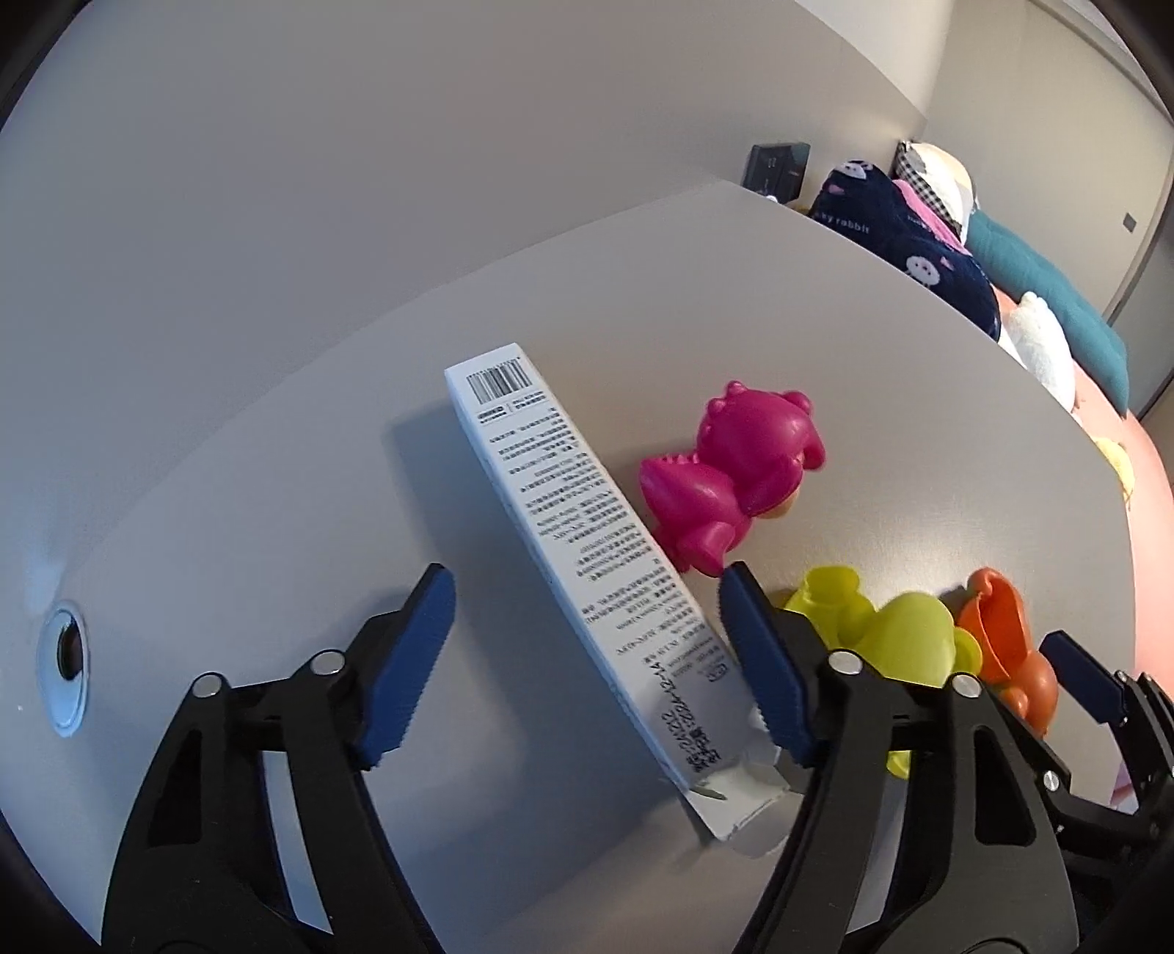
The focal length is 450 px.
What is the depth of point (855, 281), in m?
0.266
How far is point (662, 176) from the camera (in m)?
0.288
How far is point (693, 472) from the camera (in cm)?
12.3
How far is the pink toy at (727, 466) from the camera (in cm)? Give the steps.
Actual span ≈ 3.3 cm
Edge pixels: (698, 434), (772, 517)
Span in pixels = √((772 - 698)² + (517 - 434)²) = 111 px
Depth = focal length · actual span / span in pixels = 450 · 3.3 / 111 = 13.4 cm
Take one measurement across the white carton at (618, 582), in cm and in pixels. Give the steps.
Actual span ≈ 2.8 cm
Edge pixels: (567, 616), (662, 554)
Span in pixels = √((662 - 567)² + (616 - 554)²) = 113 px
